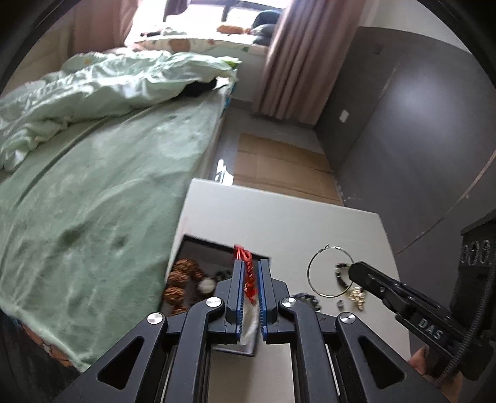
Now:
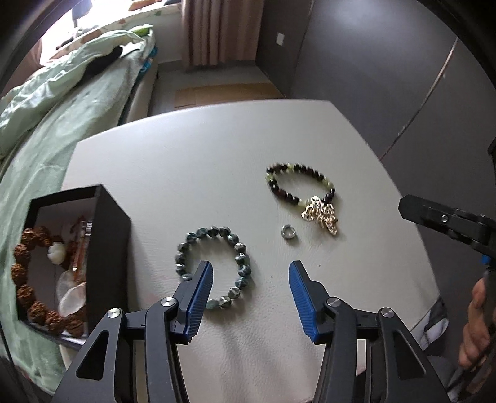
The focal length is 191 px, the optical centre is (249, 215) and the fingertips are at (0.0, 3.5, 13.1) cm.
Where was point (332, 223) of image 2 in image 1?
[361, 303]
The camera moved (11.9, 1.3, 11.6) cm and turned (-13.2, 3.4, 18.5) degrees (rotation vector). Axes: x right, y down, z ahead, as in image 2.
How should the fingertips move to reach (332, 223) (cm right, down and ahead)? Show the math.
Same point in image 1: (361, 303)
Lens distortion: too large to triangulate
Depth ≈ 16.9 cm
Right of the camera ≈ 7.9 cm
Down from the camera ≈ 0.7 cm
Offset = (right, down, depth) - fingertips = (7.9, 0.7, 16.9) - (0.0, 3.5, 13.1) = (7.9, -2.8, 3.8) cm
Between the fingers? no
